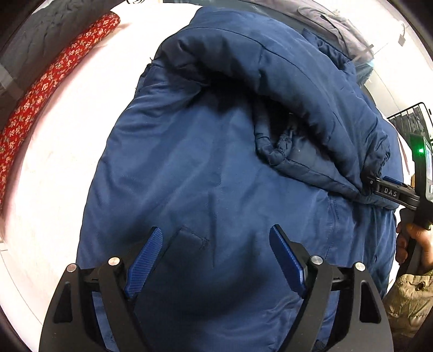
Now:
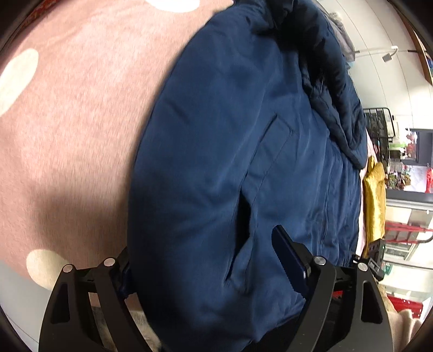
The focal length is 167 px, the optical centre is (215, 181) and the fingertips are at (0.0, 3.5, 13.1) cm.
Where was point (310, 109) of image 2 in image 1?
[270, 184]
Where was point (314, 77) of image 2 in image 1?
[281, 129]
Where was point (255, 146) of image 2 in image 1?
[153, 263]
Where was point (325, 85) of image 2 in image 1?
[300, 135]
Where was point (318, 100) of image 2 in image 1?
[286, 165]
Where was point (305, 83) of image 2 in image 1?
[260, 147]
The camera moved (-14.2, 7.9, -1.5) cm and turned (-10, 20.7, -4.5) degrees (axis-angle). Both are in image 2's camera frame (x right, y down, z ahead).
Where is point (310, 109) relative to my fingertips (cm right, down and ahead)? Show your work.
Same point in image 1: (270, 184)
Lens distortion: too large to triangulate
Estimated depth ≈ 19.7 cm
Right of the camera ≈ 13.6 cm
Down from the camera ≈ -10.4 cm
Offset = (right, down, depth) − fingertips = (13.6, -10.4, 19.7) − (0.0, 3.5, 13.1) = (13.6, -13.9, 6.6) cm
Between the fingers? no
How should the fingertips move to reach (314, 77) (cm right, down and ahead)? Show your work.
Same point in image 1: (281, 129)
Lens distortion: too large to triangulate
Estimated depth ≈ 19.0 cm
Right of the camera ≈ 15.6 cm
Down from the camera ≈ -16.5 cm
Offset = (right, down, depth) − fingertips = (15.6, -16.5, 19.0) − (0.0, 3.5, 13.1) = (15.6, -20.0, 5.9) cm
Between the fingers? no
